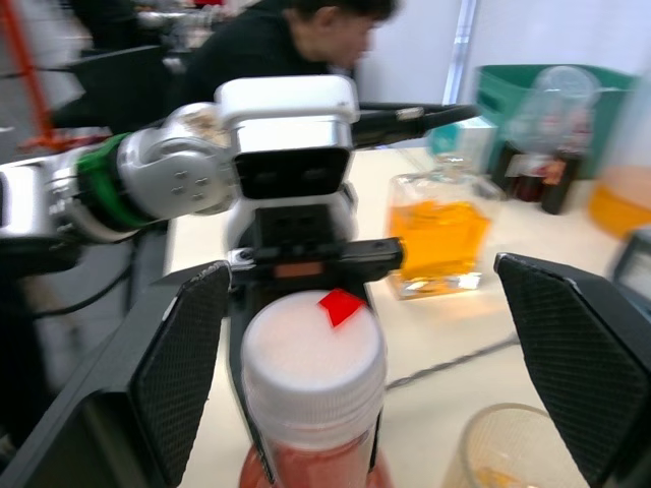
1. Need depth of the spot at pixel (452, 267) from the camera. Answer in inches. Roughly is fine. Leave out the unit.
15
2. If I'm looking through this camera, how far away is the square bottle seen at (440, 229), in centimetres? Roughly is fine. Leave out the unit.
36
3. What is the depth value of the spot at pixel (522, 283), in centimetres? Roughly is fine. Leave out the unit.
9
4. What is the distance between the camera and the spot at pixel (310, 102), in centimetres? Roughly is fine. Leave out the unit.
13
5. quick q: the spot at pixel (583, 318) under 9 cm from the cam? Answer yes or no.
Yes
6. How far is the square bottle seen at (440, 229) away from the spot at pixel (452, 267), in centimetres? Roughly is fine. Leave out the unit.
5
